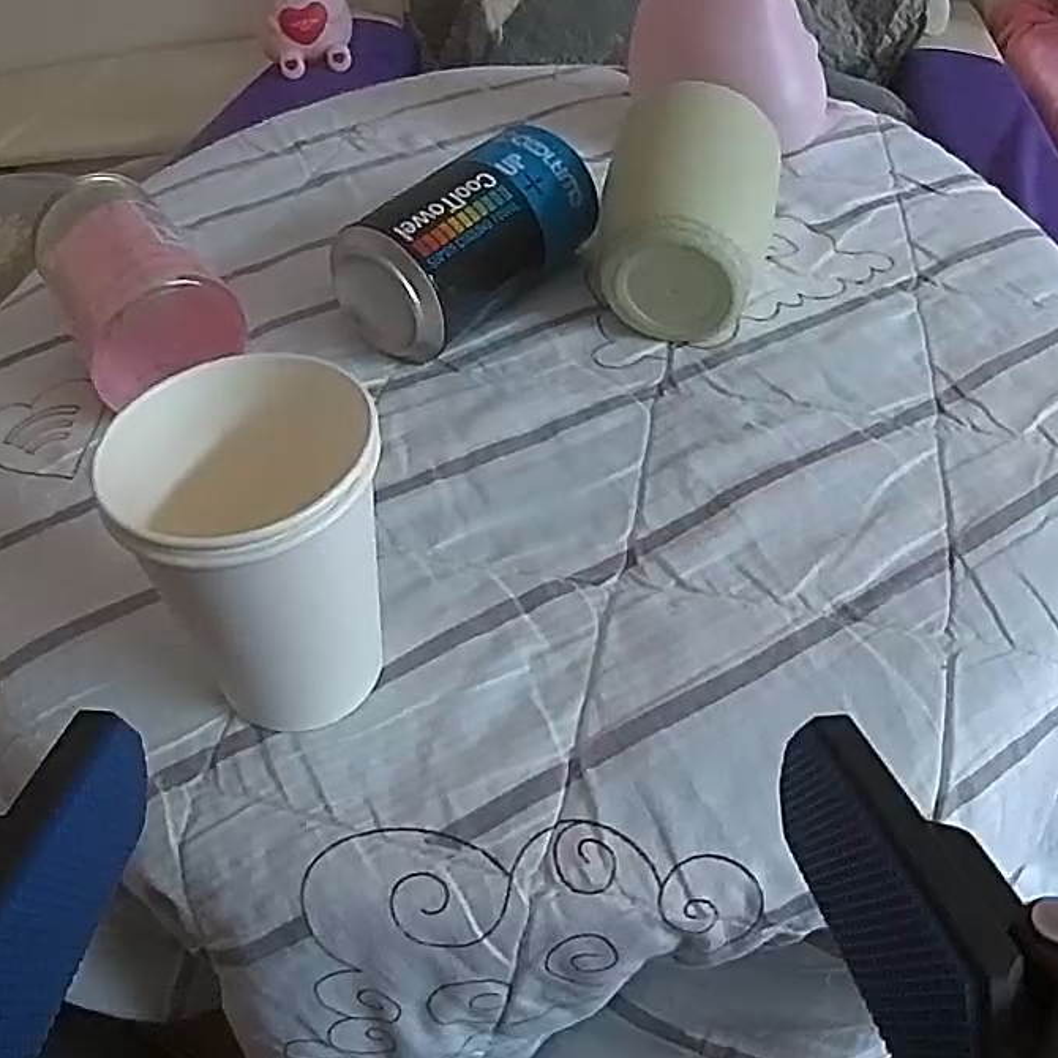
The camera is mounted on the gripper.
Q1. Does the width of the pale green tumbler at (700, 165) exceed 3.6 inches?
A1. no

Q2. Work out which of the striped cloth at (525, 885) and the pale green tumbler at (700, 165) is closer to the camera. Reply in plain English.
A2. The striped cloth is nearer the lens.

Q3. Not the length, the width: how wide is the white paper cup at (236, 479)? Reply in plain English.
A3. roughly 2.4 inches

